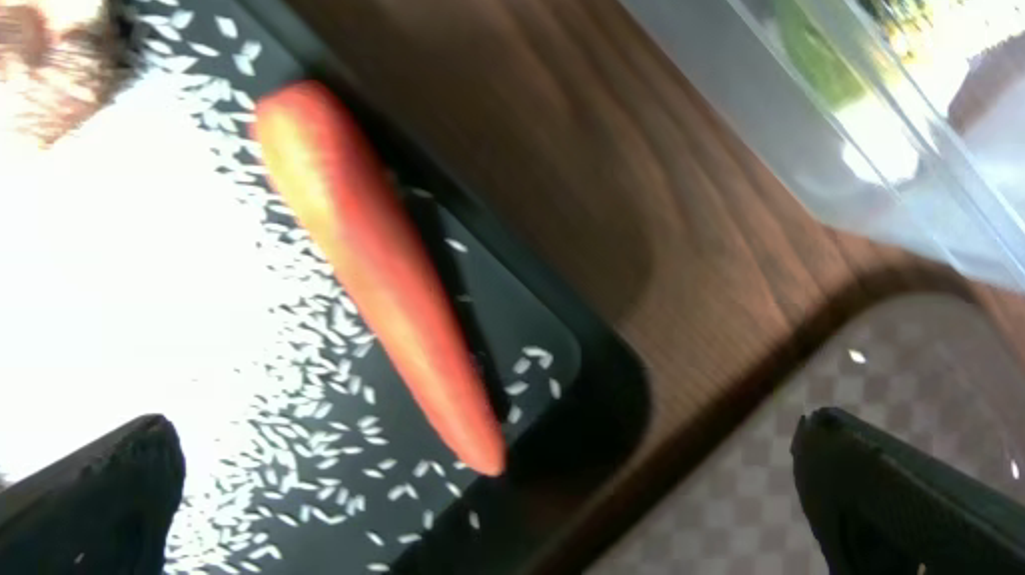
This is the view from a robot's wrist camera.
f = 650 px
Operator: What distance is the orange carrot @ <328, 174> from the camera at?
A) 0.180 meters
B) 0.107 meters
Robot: A
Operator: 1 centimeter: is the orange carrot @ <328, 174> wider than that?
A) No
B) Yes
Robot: B
